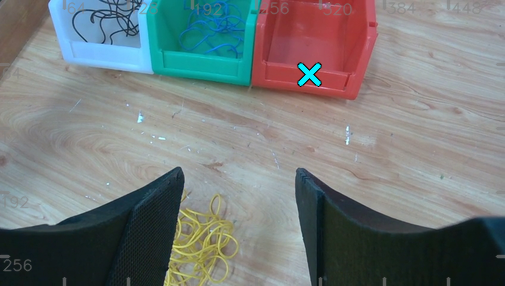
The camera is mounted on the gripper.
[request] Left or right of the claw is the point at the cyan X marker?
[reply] right
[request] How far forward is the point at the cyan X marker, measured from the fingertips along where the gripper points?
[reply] 15.8 cm
